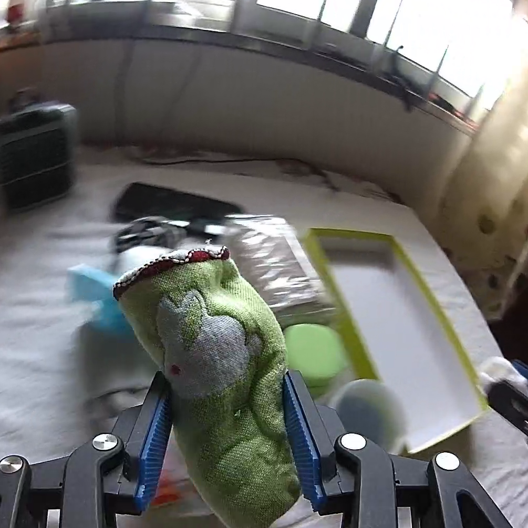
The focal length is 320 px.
Q: Once the picture is given a quarter turn to the left, is the black phone positioned lower or higher than the green lid?
A: Lower
Q: If you subtract the horizontal image position of the black phone from that of the green lid, measured from the left edge, is the result positive?
A: Yes
Q: Compared with the black phone, does the green lid have more room between it and the photo's bottom edge?
A: No
